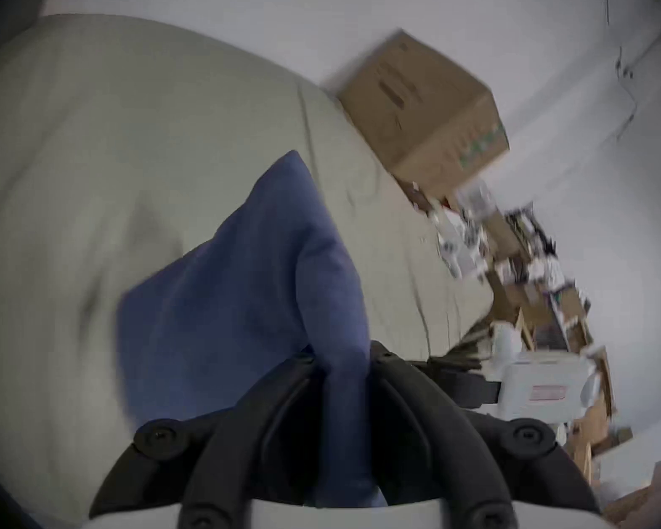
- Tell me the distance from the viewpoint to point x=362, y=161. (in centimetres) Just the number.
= 67.9
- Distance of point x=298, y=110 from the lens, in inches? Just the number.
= 23.3
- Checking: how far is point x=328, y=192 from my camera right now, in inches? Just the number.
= 17.9
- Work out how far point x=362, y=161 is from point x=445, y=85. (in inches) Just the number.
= 17.7
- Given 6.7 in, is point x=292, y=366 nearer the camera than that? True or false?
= True
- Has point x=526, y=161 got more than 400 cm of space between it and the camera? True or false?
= False
